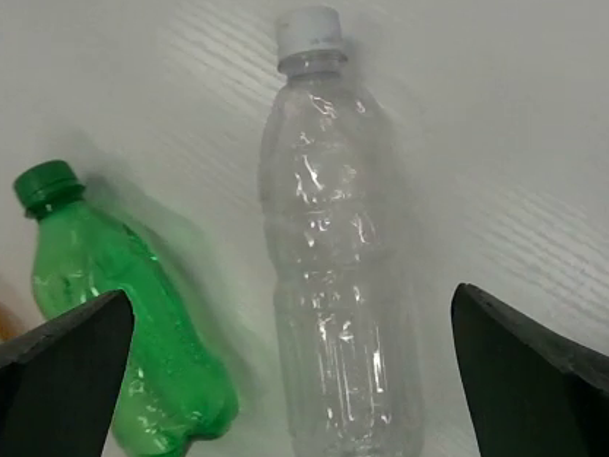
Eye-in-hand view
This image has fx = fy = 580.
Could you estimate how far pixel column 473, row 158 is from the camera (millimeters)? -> 288 millimeters.
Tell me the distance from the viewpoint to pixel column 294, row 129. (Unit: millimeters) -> 306 millimeters.
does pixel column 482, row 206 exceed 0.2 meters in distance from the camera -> Yes.
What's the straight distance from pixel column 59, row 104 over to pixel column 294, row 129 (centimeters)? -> 14 centimeters.
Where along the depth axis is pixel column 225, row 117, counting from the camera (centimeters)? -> 31 centimeters.
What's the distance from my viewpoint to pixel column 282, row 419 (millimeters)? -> 314 millimeters.
